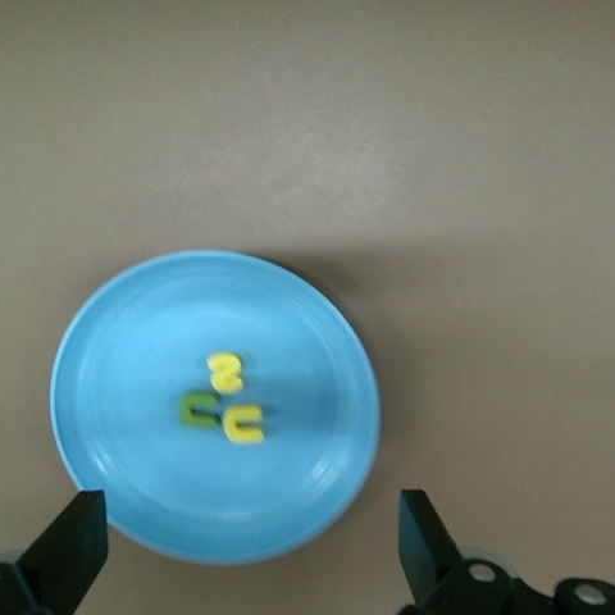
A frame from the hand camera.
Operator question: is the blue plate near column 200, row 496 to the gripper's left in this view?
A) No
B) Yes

B

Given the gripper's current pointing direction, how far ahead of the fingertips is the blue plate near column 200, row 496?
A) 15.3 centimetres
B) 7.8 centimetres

A

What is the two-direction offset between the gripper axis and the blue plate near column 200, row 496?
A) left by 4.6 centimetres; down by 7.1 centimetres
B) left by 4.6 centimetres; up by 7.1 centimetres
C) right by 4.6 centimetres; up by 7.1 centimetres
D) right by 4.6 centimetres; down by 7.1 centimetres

A

